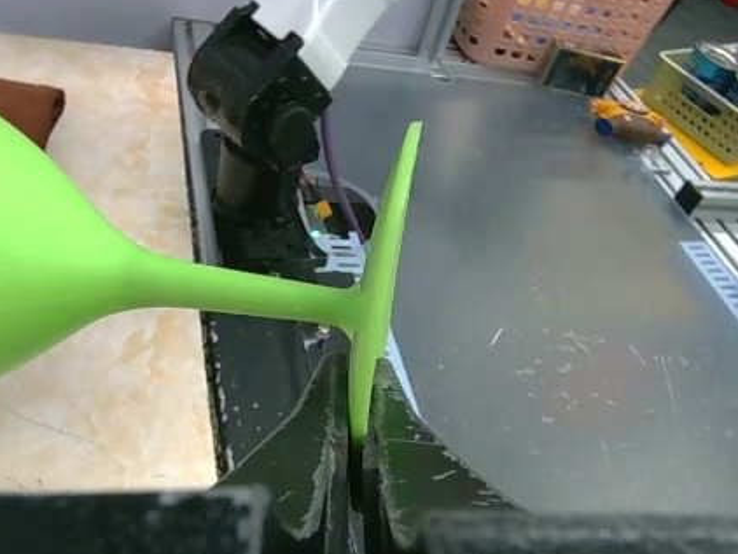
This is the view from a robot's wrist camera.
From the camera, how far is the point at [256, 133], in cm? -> 43.7
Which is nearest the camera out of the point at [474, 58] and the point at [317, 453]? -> point at [317, 453]
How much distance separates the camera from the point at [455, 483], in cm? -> 8.2
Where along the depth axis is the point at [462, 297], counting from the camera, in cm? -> 53.7
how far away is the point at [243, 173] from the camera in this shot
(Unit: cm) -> 48.3
